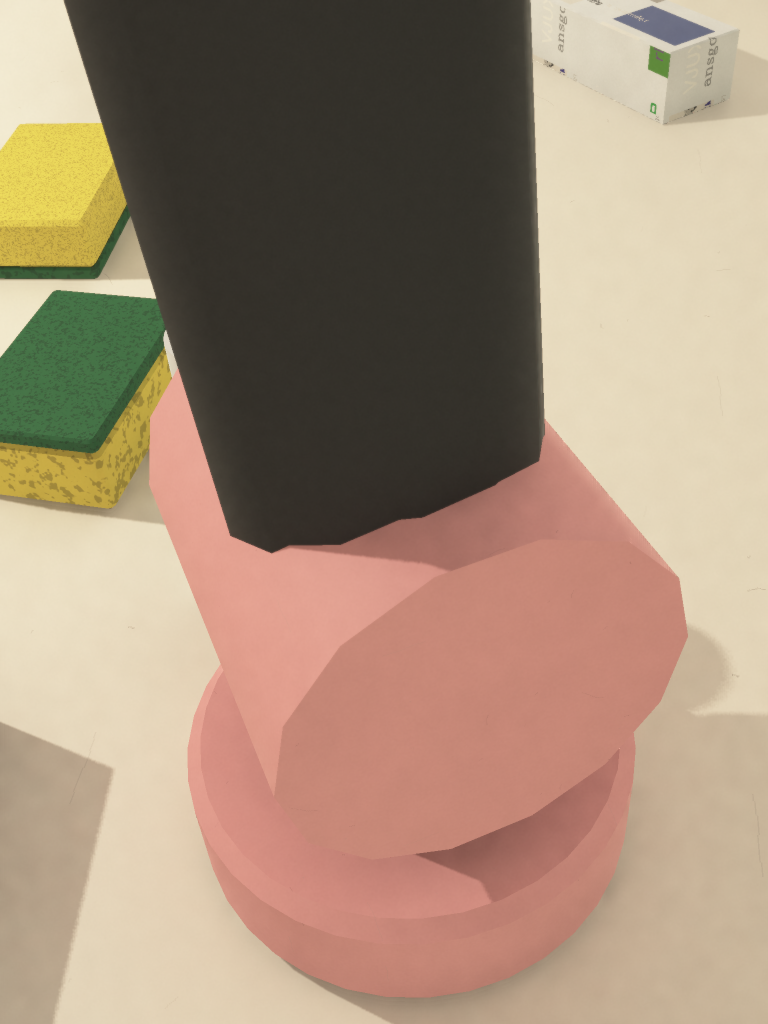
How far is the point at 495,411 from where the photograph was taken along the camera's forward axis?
0.641 feet

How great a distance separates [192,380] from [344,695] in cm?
6.0

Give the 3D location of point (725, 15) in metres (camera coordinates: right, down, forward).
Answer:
(0.206, -0.300, 0.703)

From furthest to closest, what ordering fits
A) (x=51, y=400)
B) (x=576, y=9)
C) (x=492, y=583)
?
(x=576, y=9)
(x=51, y=400)
(x=492, y=583)

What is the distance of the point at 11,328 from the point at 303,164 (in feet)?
1.254

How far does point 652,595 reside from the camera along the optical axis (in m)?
0.218

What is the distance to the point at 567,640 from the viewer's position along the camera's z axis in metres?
0.217

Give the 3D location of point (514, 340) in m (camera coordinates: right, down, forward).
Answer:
(0.022, -0.028, 0.192)

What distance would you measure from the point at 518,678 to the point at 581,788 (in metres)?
0.074

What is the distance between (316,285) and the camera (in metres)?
0.167

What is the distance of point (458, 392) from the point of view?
187 mm

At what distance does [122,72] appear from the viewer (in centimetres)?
15.3

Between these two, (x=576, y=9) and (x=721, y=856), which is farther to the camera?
(x=576, y=9)

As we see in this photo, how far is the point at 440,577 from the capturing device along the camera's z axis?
0.191m

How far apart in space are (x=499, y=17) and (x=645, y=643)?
122 mm

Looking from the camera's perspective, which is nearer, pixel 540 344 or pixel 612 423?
pixel 540 344

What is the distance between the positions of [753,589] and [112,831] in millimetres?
208

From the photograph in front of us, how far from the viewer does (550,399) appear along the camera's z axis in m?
0.445

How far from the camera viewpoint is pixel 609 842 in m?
0.275

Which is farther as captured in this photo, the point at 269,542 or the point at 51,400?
the point at 51,400

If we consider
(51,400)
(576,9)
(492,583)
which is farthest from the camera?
(576,9)

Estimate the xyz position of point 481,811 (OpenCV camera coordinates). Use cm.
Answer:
(2.0, 6.3, 24.4)

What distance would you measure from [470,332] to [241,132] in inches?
1.92
